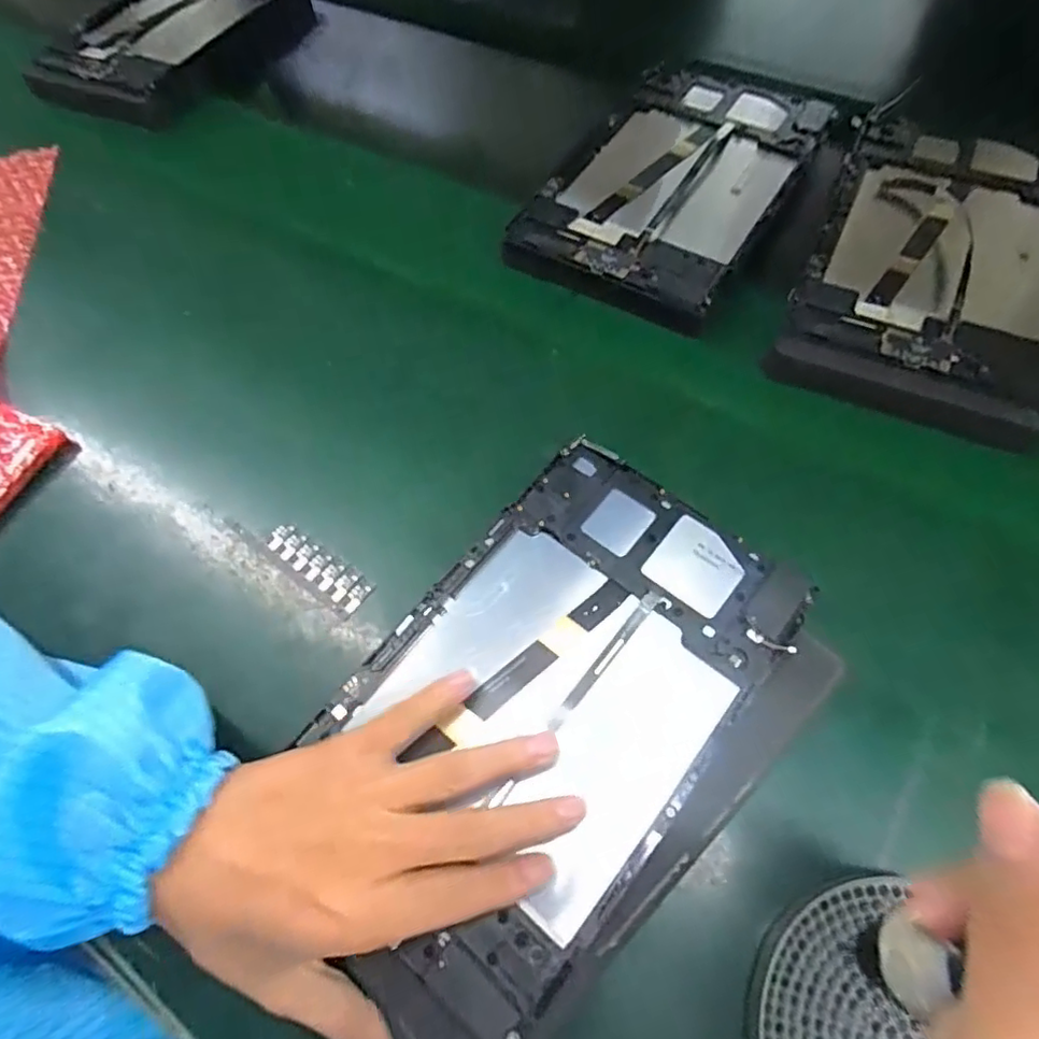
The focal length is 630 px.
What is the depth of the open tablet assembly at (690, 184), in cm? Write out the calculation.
Edge pixels: (504, 260), (837, 109)
Real size: about 26.0 cm
Size in the image = sqrt((837 - 504)^2 + (260 - 109)^2) = 366 px
Distance = focal length * real size / size in the image = 630 * 26.0 / 366 = 44.8 cm
